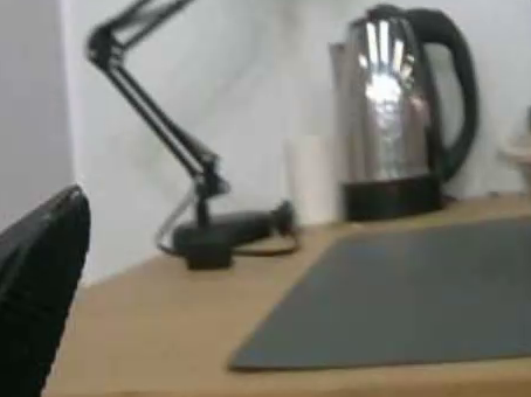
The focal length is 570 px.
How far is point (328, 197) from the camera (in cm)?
76.0
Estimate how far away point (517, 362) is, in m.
0.236
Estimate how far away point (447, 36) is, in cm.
80.9
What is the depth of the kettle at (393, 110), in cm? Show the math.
True span: about 20.5 cm
Edge pixels: (337, 115), (478, 104)
Apparent span = sqrt((478 - 337)^2 + (115 - 104)^2) = 141 px
Depth = focal length * true span / apparent span = 570 * 20.5 / 141 = 82.9 cm
